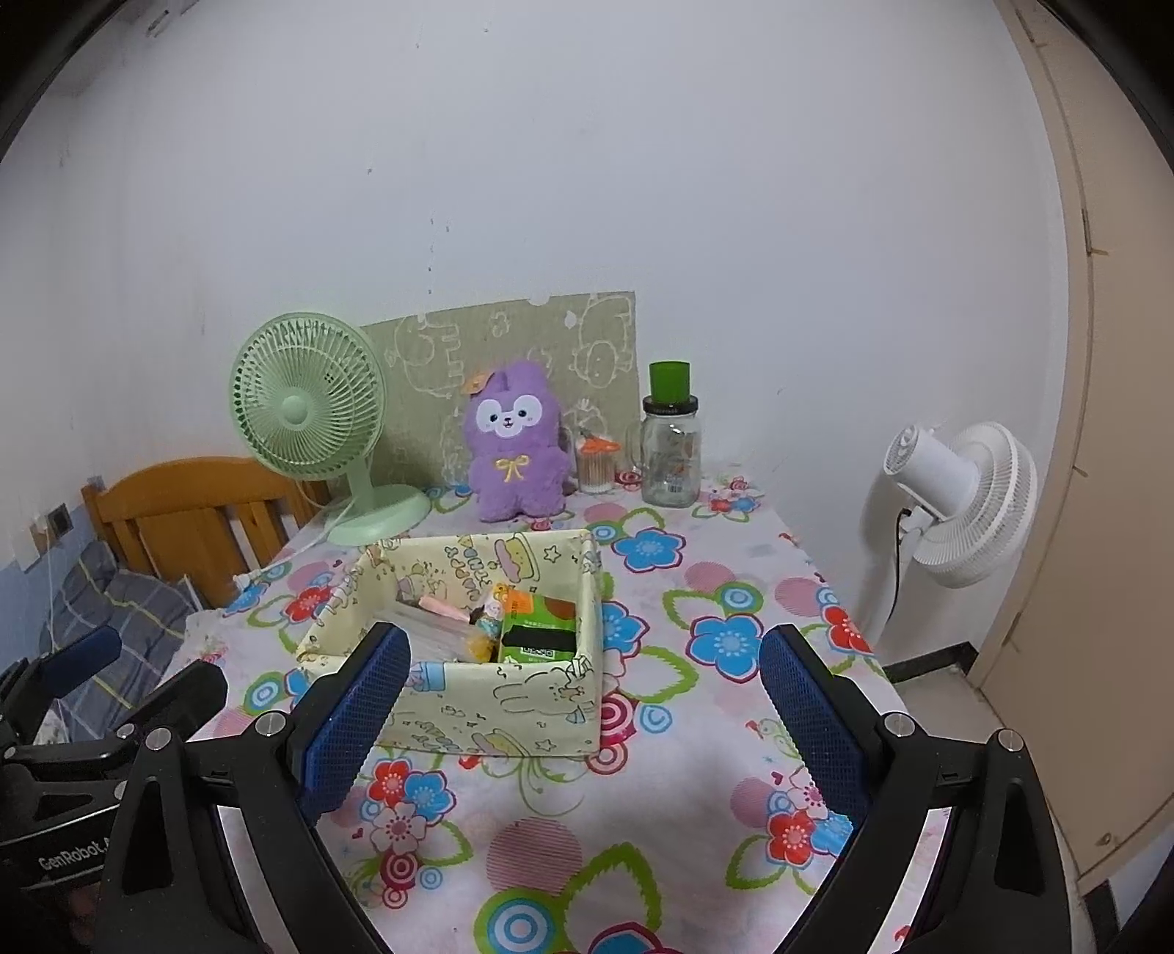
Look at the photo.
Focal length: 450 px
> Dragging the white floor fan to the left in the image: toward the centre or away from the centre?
Toward the centre
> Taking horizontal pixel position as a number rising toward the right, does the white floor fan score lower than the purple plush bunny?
No
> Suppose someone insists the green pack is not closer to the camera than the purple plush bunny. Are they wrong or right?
Wrong
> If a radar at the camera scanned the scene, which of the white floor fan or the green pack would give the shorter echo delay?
The green pack
